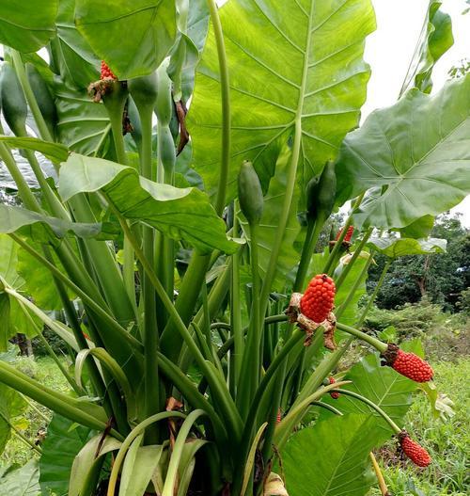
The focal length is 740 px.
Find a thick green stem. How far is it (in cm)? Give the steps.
Position in the image: (190, 342)
Edge pixels: (115, 212), (239, 438)
Span in pixels = sqrt((239 - 115)^2 + (438 - 212)^2) = 258 px
Real span: about 56.0 cm
Depth = focal length * real span / span in pixels = 740 * 56.0 / 258 = 160.6 cm
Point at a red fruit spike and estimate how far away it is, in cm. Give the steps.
Position in the image: (318, 298)
Edge pixels: (313, 321), (325, 274)
Span in pixels = sqrt((325 - 313)^2 + (321 - 274)^2) = 49 px
Real span: about 9.3 cm
Depth = focal length * real span / span in pixels = 740 * 9.3 / 49 = 140.4 cm
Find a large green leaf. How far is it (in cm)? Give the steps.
Position in the image: (148, 200)
Edge pixels: (63, 165), (236, 246)
Span in pixels = sqrt((236 - 63)^2 + (246 - 165)^2) = 191 px
Real span: about 36.5 cm
Depth = focal length * real span / span in pixels = 740 * 36.5 / 191 = 141.4 cm
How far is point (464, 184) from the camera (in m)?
1.722
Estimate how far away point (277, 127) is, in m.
1.948
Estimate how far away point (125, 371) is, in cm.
167.9
